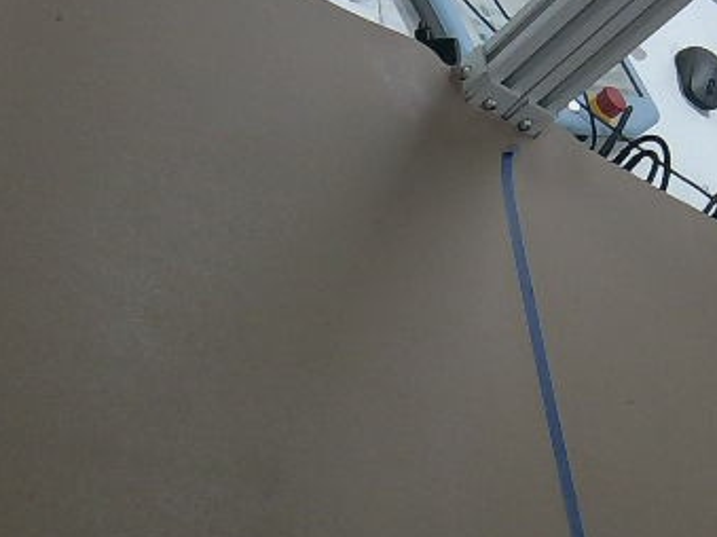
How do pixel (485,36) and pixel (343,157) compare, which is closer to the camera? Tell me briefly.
Pixel (343,157), by the look of it.

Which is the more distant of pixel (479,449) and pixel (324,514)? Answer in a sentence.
Pixel (479,449) is further away.

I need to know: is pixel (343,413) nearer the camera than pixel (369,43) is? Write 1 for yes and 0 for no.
1

